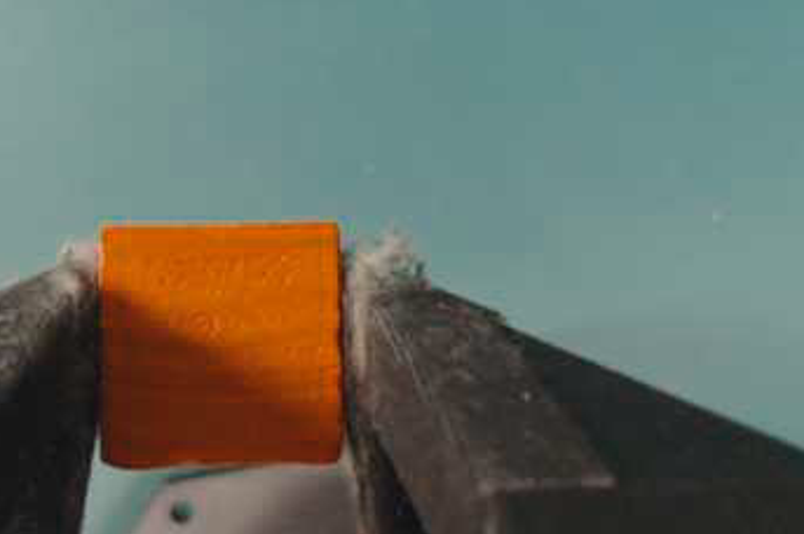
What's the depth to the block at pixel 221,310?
15.4 centimeters
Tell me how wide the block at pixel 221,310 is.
2.4 centimeters
